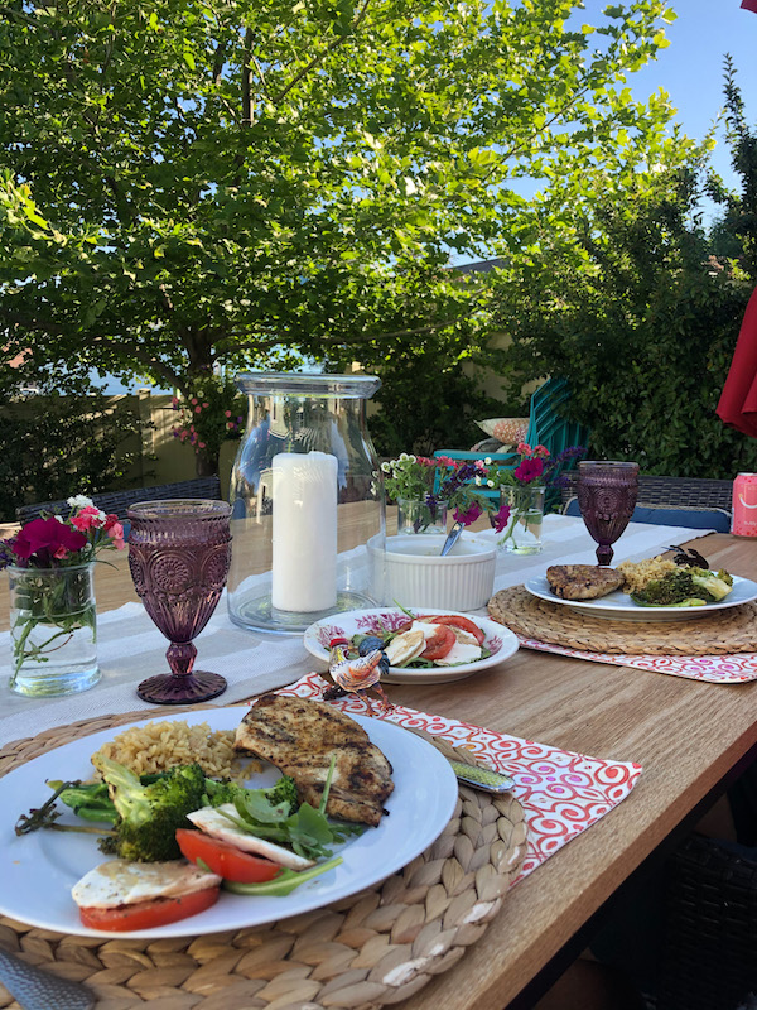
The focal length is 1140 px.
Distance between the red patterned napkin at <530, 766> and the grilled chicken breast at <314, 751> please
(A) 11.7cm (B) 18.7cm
(B)
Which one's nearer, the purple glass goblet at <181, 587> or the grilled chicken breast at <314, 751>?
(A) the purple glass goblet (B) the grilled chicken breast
(B)
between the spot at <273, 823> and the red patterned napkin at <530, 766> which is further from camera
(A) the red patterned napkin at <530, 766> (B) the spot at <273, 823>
(A)
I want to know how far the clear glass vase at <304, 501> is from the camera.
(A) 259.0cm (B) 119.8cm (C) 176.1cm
(B)
